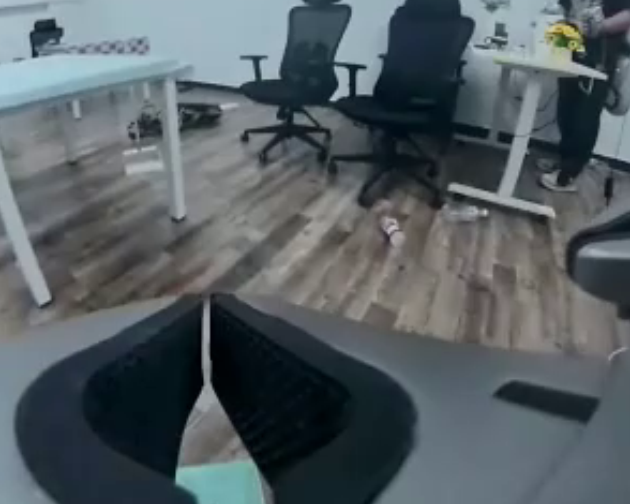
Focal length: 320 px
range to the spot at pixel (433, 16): 164 cm
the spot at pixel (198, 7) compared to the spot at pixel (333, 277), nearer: The spot at pixel (333, 277)
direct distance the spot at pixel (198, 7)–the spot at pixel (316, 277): 352 cm
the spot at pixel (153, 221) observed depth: 139 cm
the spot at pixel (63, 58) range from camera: 107 cm
